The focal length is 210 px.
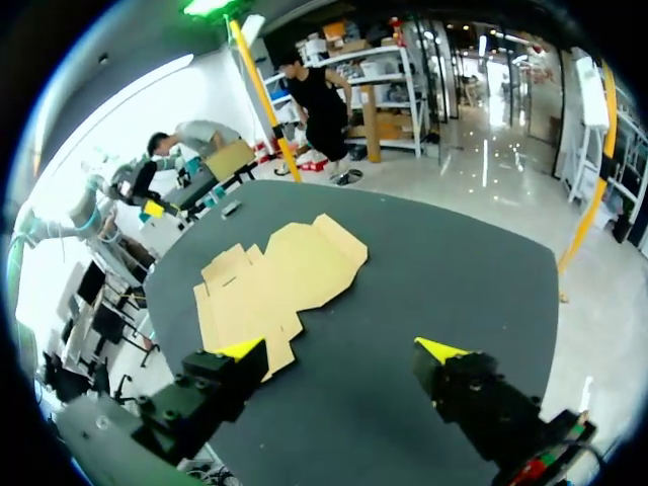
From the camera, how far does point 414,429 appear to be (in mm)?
199

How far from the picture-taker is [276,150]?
328.0 centimetres

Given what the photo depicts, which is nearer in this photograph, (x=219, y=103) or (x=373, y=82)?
(x=373, y=82)

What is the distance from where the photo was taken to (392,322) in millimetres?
315

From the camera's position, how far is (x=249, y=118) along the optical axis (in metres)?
2.764

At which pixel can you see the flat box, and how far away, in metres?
(267, 284), 0.428 metres

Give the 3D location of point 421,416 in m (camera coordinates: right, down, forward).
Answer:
(0.111, 0.208, 0.209)

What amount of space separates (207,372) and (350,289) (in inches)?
12.55

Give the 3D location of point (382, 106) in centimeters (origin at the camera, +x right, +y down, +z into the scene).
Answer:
(51.5, -181.0, 198.8)

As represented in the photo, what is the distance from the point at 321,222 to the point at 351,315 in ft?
0.834

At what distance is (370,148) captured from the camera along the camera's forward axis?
88.47 inches

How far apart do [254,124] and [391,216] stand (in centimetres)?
361.5

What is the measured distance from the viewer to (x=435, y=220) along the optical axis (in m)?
0.437

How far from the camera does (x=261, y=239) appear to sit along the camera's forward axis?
0.547m

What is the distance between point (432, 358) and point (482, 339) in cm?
25.3

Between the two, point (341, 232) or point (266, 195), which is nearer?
point (341, 232)

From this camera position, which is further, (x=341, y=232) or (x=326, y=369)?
(x=341, y=232)

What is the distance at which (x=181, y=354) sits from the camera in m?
0.354
